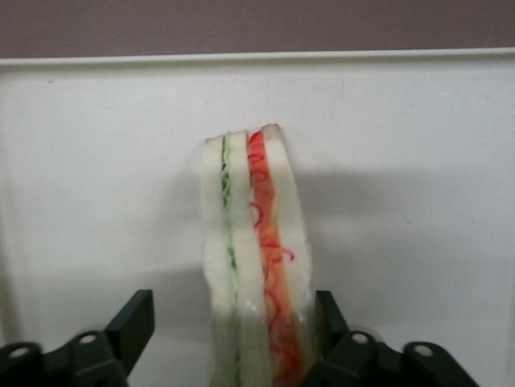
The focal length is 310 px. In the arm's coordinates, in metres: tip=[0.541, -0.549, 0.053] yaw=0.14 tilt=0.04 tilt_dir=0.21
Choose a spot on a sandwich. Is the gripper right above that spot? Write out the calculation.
Sandwich: at (255, 266)
Going straight down, the gripper lands at: (236, 297)
Gap right in the picture ≈ 0.010 m
Gap up in the picture ≈ 0.027 m
Picture right, in the arm's axes = (cos(yaw), sin(yaw)) = (cos(0.14), sin(0.14)) = (0.990, 0.140)
Picture up, in the arm's axes = (-sin(yaw), cos(yaw)) = (-0.140, 0.990)
Move = gap right × picture right + gap up × picture up = 0.010 × (0.990, 0.140) + 0.027 × (-0.140, 0.990) = (0.006, 0.028) m
New position = tip + move = (0.541, -0.549) + (0.006, 0.028) = (0.547, -0.521) m
Distance to move = √(0.006² + 0.028²) = 0.029 m
Lined up (within 0.02 m)? 0.029 ≥ 0.02, so no
